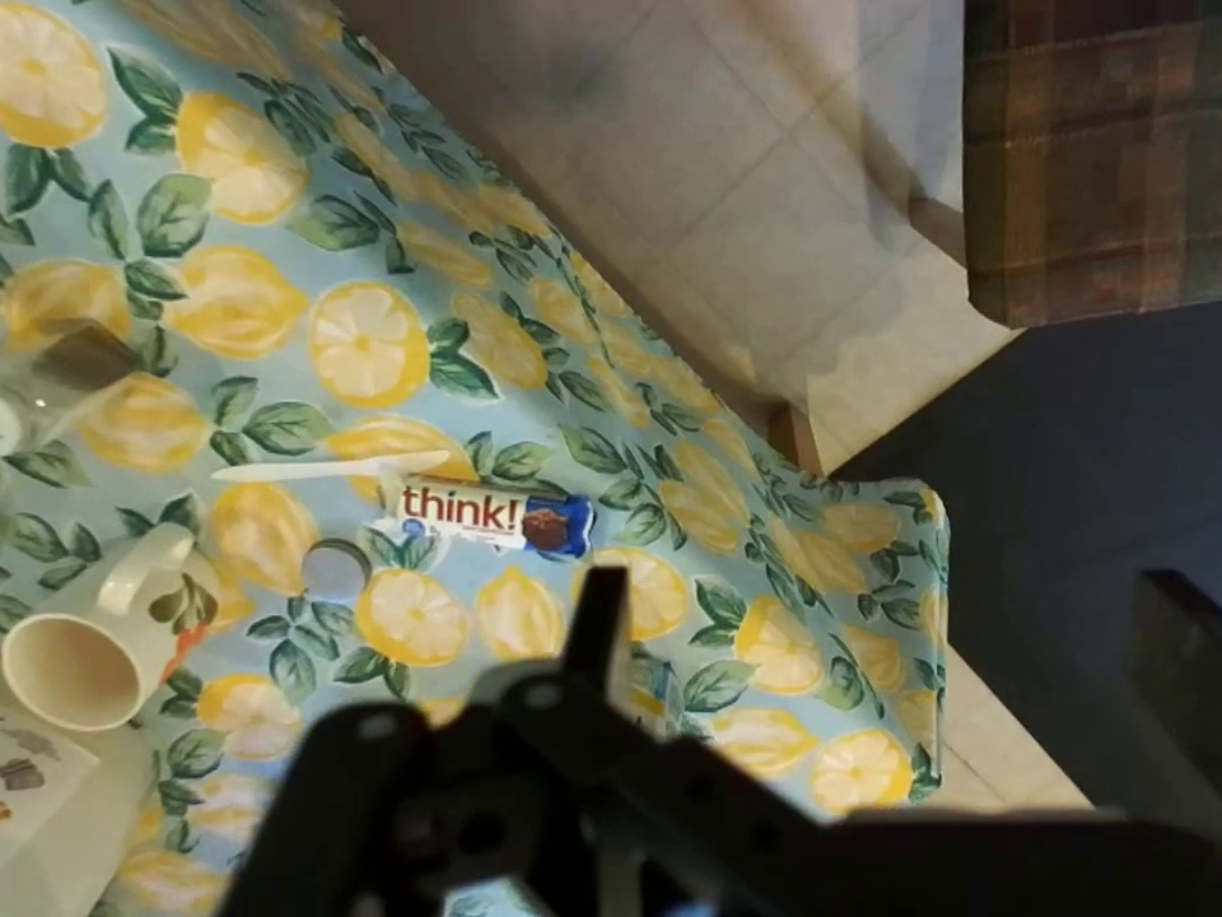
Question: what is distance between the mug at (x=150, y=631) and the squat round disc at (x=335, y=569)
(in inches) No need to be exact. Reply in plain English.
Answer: The estimated distance from the squat round disc at (x=335, y=569) to the mug at (x=150, y=631) is 5 in.

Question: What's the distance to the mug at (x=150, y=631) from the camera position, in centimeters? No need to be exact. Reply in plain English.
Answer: Looking through the camera, the mug at (x=150, y=631) is about 55 cm away.

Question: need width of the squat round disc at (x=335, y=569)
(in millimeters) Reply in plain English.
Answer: Width-wise, the squat round disc at (x=335, y=569) comes in at 41 mm.

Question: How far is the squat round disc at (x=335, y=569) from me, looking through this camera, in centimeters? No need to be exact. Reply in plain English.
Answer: The squat round disc at (x=335, y=569) lies at roughly 63 cm from the camera.

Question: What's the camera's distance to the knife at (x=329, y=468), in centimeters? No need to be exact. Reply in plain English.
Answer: The knife at (x=329, y=468) sits 60 cm from the camera.

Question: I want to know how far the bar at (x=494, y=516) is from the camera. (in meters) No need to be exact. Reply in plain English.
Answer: The distance from the camera to the bar at (x=494, y=516) is 0.59 m.

